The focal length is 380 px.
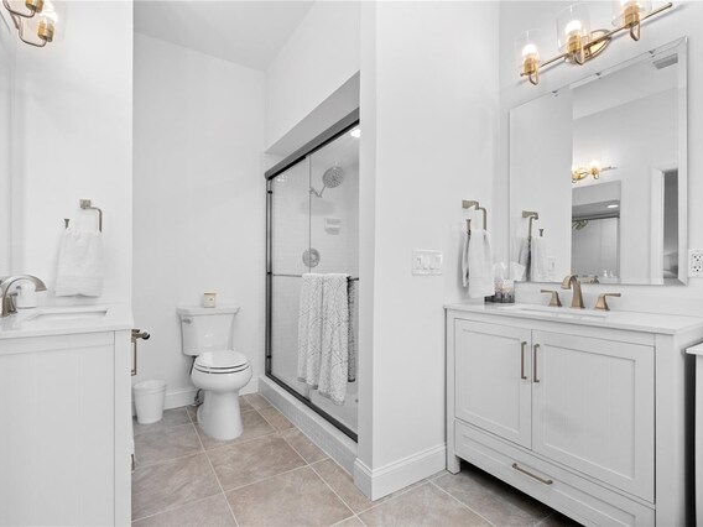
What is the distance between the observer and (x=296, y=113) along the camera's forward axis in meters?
2.75

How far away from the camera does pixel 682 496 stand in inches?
48.9

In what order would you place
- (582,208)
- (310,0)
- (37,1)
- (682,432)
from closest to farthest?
(682,432)
(37,1)
(582,208)
(310,0)

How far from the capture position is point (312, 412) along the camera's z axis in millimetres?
2383

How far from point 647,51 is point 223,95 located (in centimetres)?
279

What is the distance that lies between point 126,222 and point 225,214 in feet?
3.78

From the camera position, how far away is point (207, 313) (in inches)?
109

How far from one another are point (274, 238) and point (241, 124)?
1.00 m

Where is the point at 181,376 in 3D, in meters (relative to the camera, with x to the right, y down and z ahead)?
(-1.31, 0.87, 2.85)

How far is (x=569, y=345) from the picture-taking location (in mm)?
1490

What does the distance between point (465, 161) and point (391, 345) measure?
112 centimetres

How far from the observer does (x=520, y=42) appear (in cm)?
215

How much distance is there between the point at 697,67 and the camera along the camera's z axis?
1.58m

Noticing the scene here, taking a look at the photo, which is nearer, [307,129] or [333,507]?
[333,507]

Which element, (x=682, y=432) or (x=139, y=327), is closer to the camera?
(x=682, y=432)

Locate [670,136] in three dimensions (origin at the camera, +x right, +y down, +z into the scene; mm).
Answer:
(1375, -548, 1654)

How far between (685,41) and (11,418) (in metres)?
2.77

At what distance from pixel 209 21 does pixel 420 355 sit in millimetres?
2660

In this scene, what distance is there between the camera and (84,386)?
111cm

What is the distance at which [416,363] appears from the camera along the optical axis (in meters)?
1.88

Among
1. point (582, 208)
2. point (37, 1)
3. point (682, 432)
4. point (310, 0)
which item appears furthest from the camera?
point (310, 0)

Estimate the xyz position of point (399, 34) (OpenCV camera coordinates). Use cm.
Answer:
(23, -112, 183)
